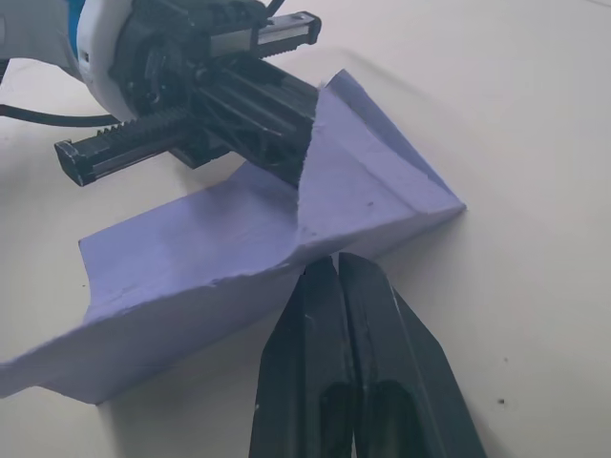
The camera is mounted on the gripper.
Along the camera's viewing axis, the spot at pixel (x=472, y=204) is 13.5 cm out.
Of the spot at pixel (x=365, y=295) and the spot at pixel (x=454, y=216), the one nearer the lens is the spot at pixel (x=365, y=295).
Between the spot at pixel (x=259, y=155) and the spot at pixel (x=384, y=309), the one more in the foreground is the spot at pixel (x=384, y=309).
The real-world distance between the spot at pixel (x=169, y=115) and the spot at pixel (x=259, y=155) is approximately 3.5 cm.
